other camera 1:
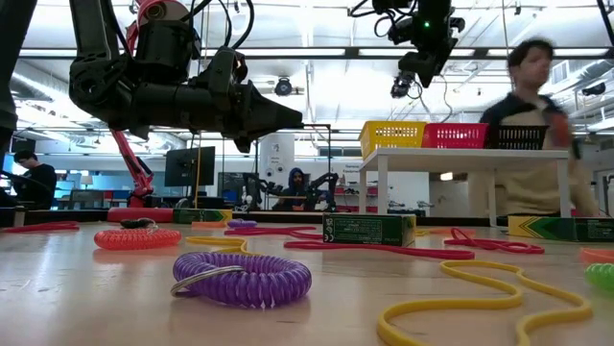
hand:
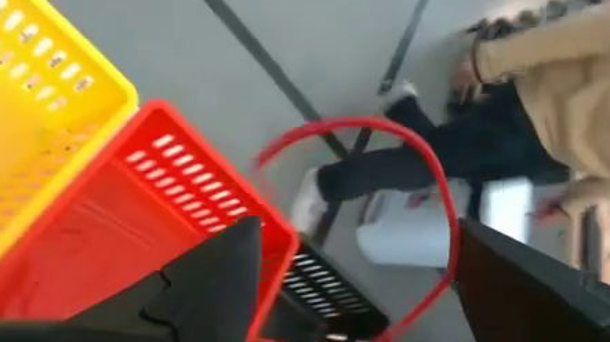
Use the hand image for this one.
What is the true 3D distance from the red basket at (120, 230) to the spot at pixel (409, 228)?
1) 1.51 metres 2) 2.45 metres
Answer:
1)
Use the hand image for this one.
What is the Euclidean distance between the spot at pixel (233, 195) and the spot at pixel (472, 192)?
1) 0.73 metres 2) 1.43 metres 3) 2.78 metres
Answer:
2)
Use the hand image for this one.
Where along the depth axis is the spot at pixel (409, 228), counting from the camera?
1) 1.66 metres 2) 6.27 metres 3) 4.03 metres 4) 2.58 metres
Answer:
1)
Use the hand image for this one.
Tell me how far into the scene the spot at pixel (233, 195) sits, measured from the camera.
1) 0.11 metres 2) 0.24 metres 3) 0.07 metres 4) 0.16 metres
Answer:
2)
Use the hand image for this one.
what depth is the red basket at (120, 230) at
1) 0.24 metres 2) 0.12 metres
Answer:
1)
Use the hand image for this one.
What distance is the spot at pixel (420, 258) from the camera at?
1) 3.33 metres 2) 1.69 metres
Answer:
2)
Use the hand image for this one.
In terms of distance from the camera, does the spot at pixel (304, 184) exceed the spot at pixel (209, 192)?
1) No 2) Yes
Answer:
2)
